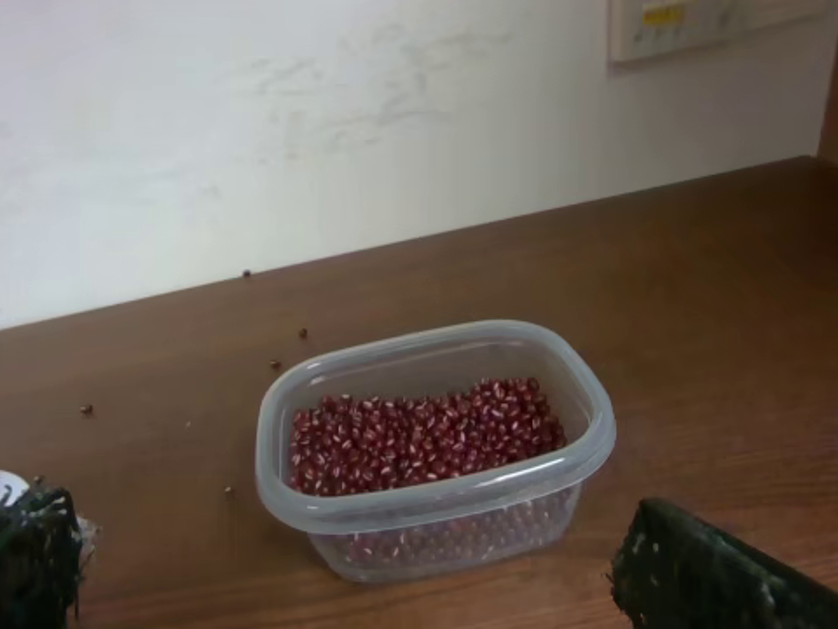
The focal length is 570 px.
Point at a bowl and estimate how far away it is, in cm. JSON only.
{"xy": [451, 525], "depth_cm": 24.0}
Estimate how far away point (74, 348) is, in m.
0.556
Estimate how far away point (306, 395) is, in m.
0.311
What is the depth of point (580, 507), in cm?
28.9
